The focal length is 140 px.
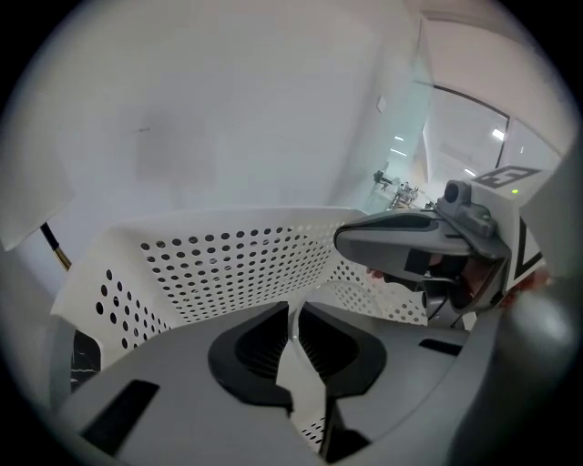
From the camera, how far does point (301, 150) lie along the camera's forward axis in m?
0.522

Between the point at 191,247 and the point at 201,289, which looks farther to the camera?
the point at 201,289

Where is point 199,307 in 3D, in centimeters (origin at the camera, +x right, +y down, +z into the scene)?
(-12.9, 10.1, 15.6)

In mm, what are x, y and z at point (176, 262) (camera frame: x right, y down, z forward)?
(-131, 32, 126)

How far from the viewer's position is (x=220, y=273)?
6.05 inches

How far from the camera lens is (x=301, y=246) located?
0.197m

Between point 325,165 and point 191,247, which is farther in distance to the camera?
point 325,165

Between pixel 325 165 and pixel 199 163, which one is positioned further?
pixel 325 165

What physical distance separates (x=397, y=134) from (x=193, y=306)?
150.5cm

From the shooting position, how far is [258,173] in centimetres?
48.3

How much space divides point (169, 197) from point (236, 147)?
0.873ft

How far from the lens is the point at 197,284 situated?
14.7 centimetres

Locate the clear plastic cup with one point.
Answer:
[345, 293]

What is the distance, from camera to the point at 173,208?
37.1 centimetres

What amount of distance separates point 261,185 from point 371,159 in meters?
0.821

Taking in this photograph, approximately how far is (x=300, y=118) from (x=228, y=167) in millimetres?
324

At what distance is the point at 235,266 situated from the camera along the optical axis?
158 millimetres

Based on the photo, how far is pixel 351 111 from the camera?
0.508 meters
